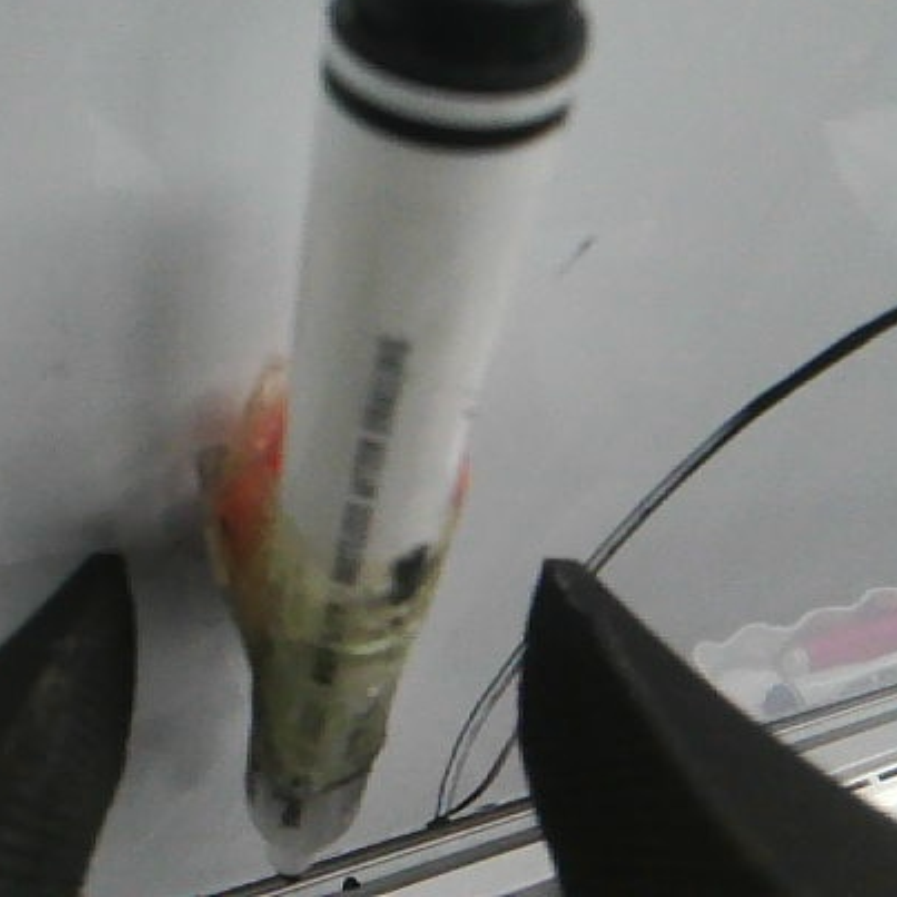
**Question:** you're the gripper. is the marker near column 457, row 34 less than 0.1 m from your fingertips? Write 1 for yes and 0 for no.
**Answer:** 1

